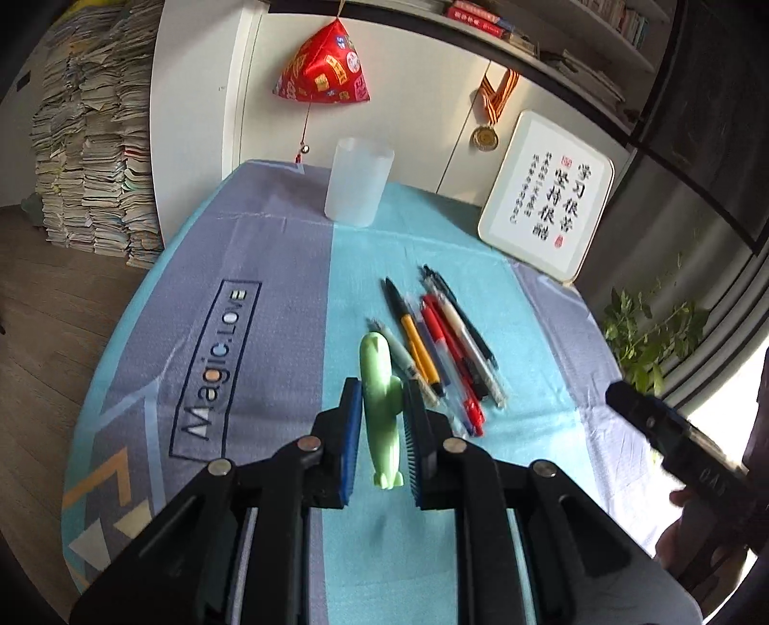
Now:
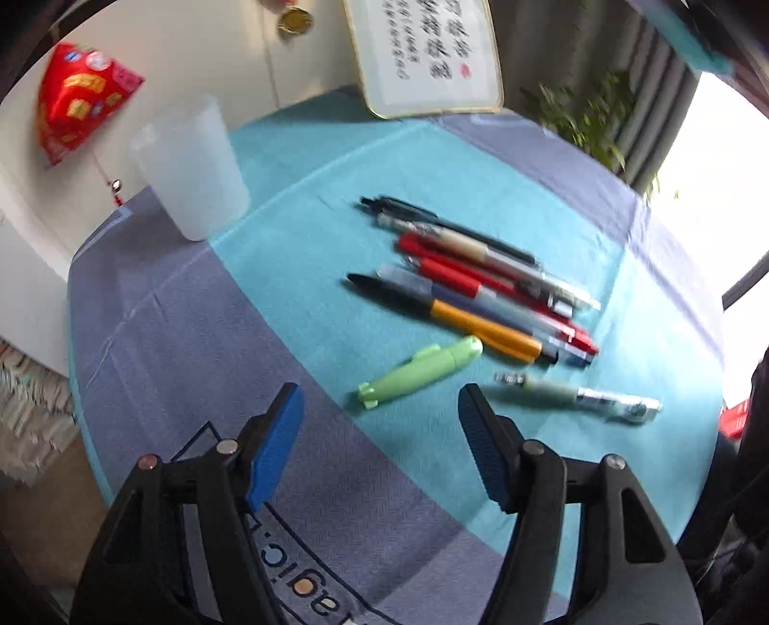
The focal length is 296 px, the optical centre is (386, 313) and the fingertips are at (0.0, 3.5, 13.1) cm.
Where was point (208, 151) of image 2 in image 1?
[371, 180]
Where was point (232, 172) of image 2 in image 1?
[374, 202]
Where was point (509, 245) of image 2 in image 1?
[482, 341]
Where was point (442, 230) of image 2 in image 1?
[449, 304]
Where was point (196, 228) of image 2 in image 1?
[333, 212]
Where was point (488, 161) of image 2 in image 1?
[522, 302]
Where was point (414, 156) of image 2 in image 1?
[477, 269]
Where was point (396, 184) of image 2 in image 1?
[451, 274]
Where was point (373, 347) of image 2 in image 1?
[365, 318]
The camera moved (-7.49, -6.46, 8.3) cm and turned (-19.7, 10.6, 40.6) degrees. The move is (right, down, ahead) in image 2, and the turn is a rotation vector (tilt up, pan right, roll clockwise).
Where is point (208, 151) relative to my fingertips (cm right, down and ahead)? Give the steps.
Same point in image 1: (371, 180)
Lens distortion: too large to triangulate
Estimated depth ≈ 14.6 cm
Right of the camera ≈ -11.7 cm
Down from the camera ≈ -10.6 cm
Offset = (right, down, depth) - fingertips = (-11.7, -10.6, 14.6) - (0.0, 3.5, 13.1) = (-11.7, -14.1, 1.5) cm
If I closed now, would that point be between the fingertips? no
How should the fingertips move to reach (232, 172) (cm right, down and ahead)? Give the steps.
Same point in image 1: (374, 202)
Lens distortion: too large to triangulate
Estimated depth ≈ 17.8 cm
Right of the camera ≈ -11.3 cm
Down from the camera ≈ -10.4 cm
Offset = (right, down, depth) - fingertips = (-11.3, -10.4, 17.8) - (0.0, 3.5, 13.1) = (-11.3, -13.9, 4.7) cm
If I closed now, would that point be between the fingertips? no
